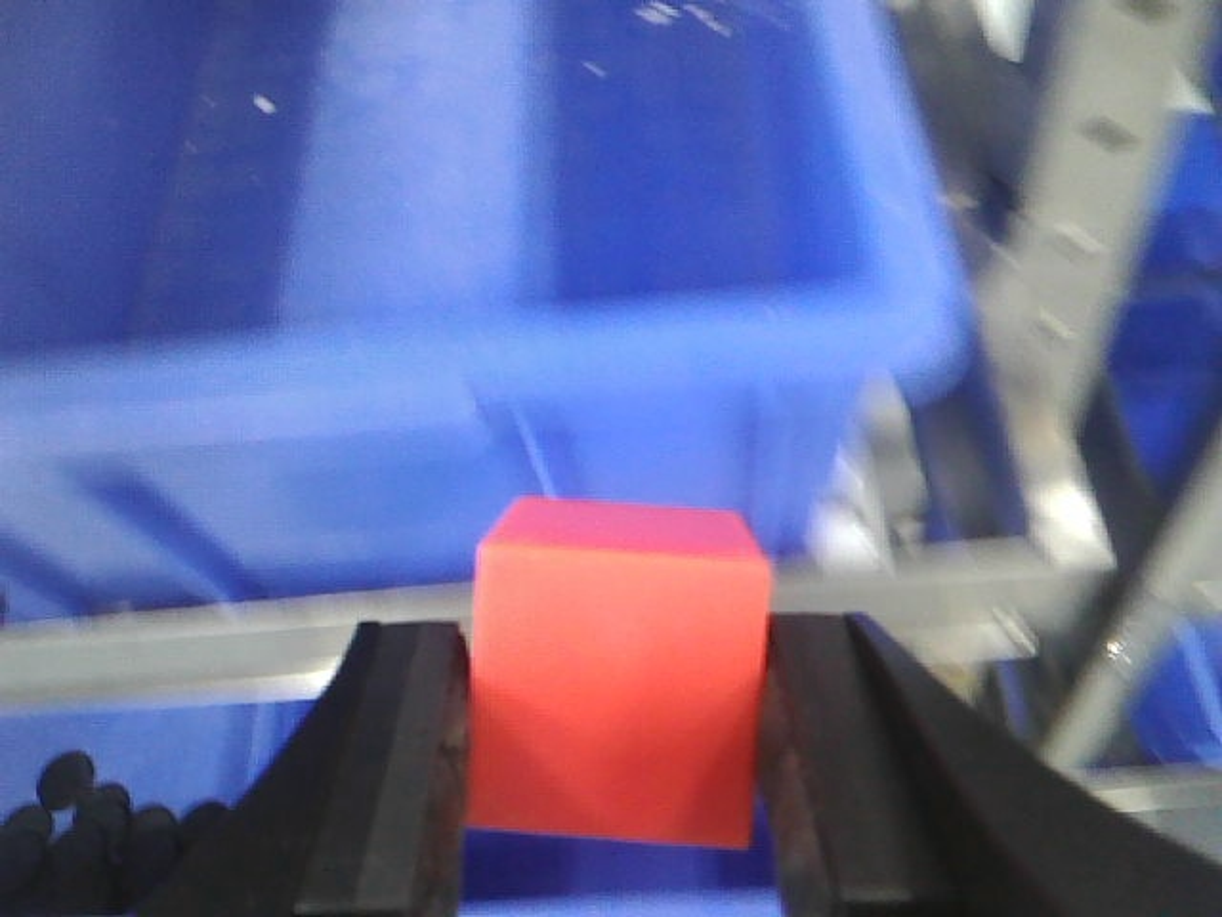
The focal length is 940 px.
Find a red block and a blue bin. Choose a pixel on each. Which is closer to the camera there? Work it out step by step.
Red block: pixel (621, 616), depth ≈ 10.2 cm
Blue bin: pixel (363, 272), depth ≈ 48.0 cm
Depths: 10.2 < 48.0
Closer to the camera: red block
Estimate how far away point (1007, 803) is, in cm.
7.2
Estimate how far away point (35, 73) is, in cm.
44.1
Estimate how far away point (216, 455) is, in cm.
28.0
